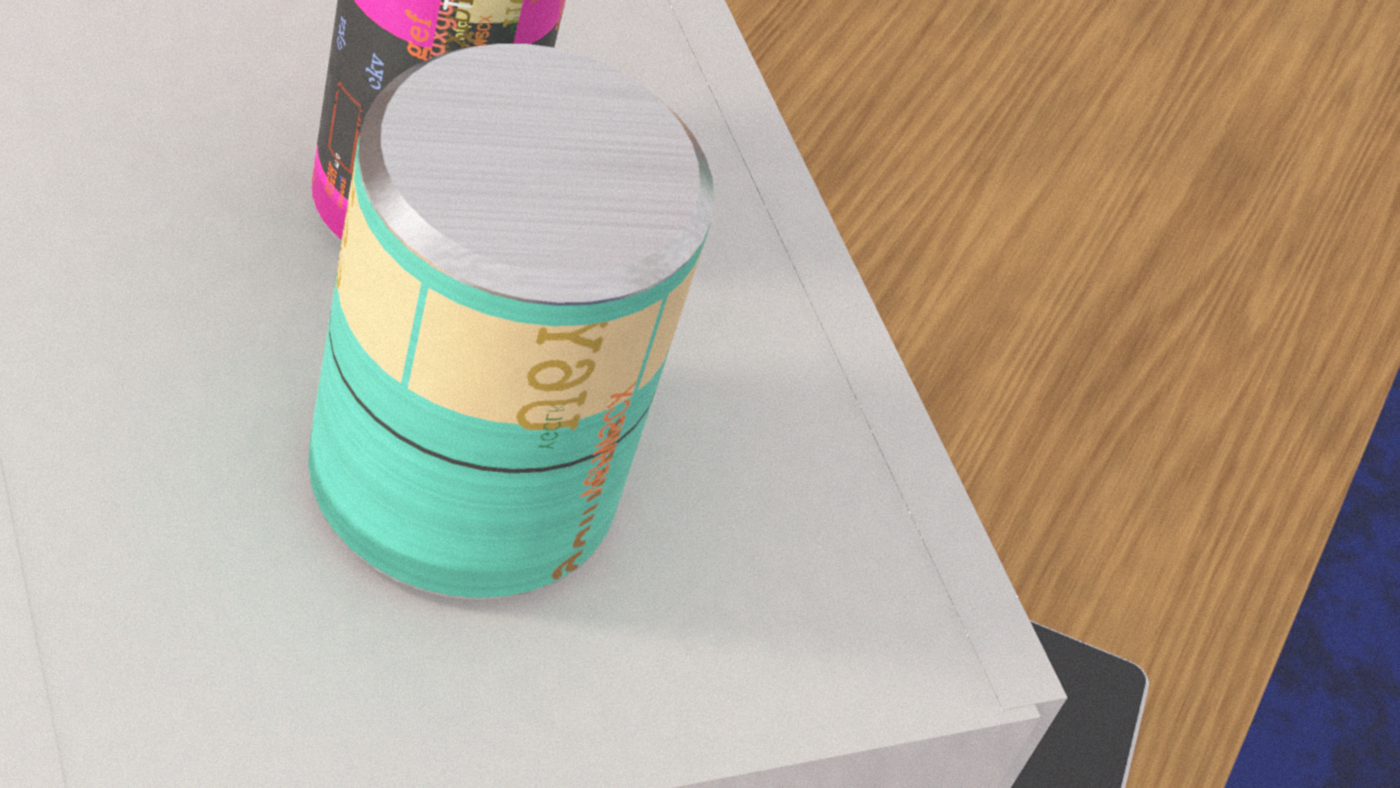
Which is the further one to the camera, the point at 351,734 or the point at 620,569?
the point at 620,569

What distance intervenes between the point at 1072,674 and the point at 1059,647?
14mm

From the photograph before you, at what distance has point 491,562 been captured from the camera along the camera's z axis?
52.2cm

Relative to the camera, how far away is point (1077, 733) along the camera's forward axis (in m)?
0.978

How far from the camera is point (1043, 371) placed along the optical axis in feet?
3.685

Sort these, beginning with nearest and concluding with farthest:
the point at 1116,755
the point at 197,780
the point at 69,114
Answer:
the point at 197,780 < the point at 69,114 < the point at 1116,755

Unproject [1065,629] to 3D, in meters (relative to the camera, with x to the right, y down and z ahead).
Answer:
(0.160, 0.103, 1.024)

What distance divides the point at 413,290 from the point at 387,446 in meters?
0.049

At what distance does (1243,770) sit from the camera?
2118mm

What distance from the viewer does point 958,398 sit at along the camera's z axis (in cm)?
109.9

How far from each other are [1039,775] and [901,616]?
0.421 meters

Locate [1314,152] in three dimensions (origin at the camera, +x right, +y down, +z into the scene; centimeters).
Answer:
(33.6, -13.2, 127.9)

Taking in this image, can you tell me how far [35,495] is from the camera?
0.529 meters

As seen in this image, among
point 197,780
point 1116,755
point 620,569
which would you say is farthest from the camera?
point 1116,755

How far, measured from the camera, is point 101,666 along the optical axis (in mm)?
504

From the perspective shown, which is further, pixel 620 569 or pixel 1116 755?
pixel 1116 755

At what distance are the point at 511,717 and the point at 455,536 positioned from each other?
0.043 metres

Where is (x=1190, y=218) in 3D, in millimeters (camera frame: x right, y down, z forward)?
(256, -92, 1220)

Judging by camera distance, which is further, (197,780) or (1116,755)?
(1116,755)

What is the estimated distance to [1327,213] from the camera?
1248 mm

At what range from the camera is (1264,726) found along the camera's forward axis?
2156 mm

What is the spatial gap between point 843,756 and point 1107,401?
0.614m

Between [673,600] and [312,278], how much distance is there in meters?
0.126
